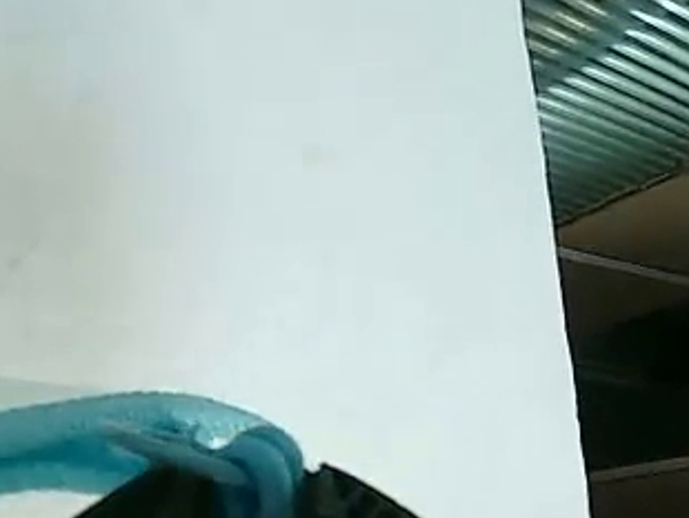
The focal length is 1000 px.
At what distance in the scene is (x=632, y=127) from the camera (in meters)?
1.300

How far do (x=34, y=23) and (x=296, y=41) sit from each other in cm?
14.3

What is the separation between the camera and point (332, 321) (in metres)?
0.465

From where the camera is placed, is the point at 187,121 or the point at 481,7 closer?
the point at 187,121

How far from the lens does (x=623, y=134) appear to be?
131.6 cm

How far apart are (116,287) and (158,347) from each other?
29 millimetres

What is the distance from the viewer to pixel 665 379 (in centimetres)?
216.9

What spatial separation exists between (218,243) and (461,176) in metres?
0.178

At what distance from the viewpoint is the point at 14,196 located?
0.378 meters

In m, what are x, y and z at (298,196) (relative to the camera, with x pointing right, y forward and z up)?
(-0.022, 0.477, 0.029)

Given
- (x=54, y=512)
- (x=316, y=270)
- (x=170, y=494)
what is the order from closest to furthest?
(x=170, y=494) → (x=54, y=512) → (x=316, y=270)

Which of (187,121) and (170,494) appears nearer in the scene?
(170,494)

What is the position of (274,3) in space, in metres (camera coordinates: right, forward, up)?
(-0.035, 0.507, 0.125)

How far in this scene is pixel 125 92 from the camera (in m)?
0.428

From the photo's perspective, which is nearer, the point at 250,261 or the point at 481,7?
the point at 250,261

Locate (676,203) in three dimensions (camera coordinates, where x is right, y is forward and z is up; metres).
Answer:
(0.478, 1.479, 0.078)

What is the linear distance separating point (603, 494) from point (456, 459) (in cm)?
119.5

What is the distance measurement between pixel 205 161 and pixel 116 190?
0.050 metres

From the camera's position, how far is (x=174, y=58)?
0.452 m

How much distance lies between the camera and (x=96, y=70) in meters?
0.423

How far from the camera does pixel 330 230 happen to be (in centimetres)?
48.3

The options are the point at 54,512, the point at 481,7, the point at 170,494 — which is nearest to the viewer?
the point at 170,494

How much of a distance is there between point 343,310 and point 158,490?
1.114 ft
